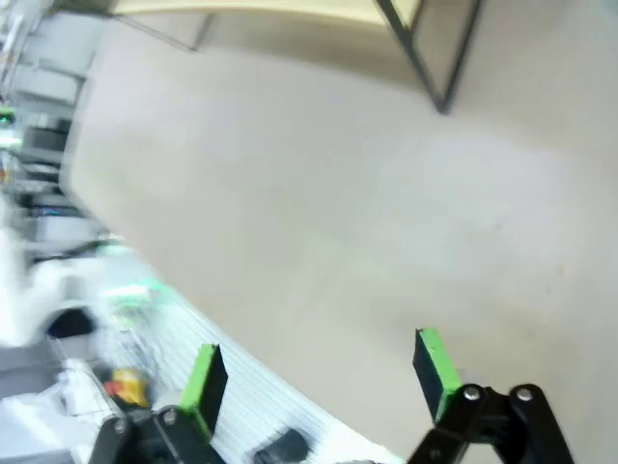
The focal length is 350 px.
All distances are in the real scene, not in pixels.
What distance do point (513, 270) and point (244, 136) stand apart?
38.7 centimetres

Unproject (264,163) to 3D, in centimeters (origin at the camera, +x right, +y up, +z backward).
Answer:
(-6.2, 10.2, -46.2)

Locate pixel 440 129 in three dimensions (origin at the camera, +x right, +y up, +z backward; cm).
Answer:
(14.0, 11.7, -34.0)

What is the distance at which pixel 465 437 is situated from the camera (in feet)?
0.249

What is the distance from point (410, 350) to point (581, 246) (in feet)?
0.703

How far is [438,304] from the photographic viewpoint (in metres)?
0.345

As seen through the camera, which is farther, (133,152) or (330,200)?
(133,152)

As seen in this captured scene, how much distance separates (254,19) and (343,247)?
0.383 metres

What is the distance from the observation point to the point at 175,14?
579mm

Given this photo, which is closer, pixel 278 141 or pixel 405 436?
pixel 405 436

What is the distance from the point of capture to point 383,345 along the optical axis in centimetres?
37.7

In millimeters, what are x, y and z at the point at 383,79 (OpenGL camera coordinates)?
(86, 186, -370)

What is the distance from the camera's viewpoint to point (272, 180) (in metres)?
0.455

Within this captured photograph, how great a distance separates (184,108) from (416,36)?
0.400 meters

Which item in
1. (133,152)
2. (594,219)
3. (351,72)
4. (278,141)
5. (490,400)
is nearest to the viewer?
(490,400)

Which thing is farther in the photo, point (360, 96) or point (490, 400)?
point (360, 96)

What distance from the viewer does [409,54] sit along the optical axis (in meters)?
0.205

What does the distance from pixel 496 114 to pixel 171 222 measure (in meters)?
0.517

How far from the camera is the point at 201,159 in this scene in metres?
0.529

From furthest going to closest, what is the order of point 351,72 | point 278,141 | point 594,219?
point 278,141, point 351,72, point 594,219

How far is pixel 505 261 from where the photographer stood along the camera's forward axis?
30.9 cm

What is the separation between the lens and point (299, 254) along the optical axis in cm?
43.5

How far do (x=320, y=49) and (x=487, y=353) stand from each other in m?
0.417
